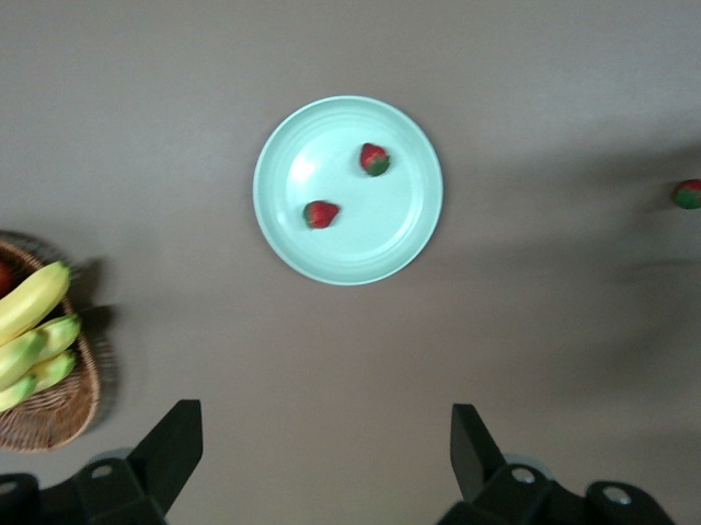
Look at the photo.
remaining gripper advance to the strawberry at x=374, y=155: 28 centimeters
lateral correction for the pale mint-green plate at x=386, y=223: right
the strawberry at x=374, y=155 left/right of gripper: right
